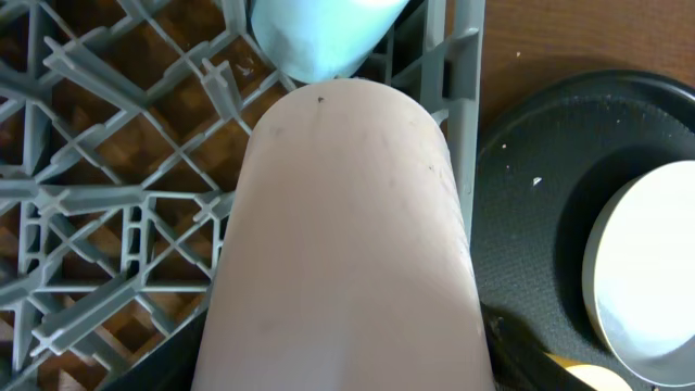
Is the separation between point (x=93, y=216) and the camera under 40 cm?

Yes.

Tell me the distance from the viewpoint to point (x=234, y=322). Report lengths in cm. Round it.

About 6 cm from the camera.

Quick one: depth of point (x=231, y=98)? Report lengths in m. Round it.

Approximately 0.17 m.

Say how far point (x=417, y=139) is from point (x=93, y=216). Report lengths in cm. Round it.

approx 20 cm

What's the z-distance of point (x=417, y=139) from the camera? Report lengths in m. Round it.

Looks like 0.09 m.

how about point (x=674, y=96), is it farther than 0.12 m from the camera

Yes.

